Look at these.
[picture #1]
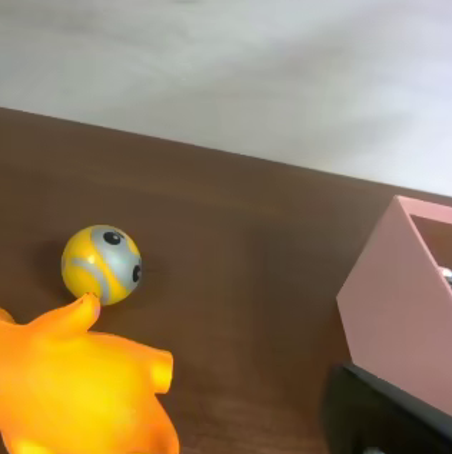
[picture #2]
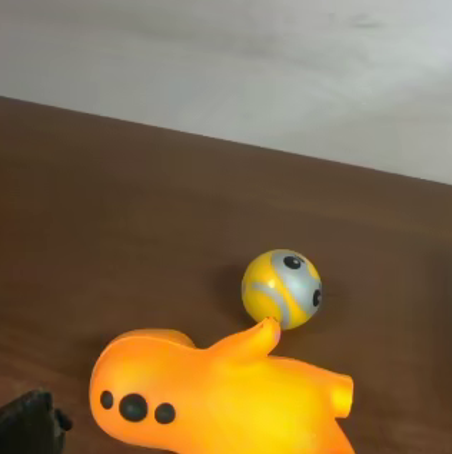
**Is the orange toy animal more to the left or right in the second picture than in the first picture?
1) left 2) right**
2)

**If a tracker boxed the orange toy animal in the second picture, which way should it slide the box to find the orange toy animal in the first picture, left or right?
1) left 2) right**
1)

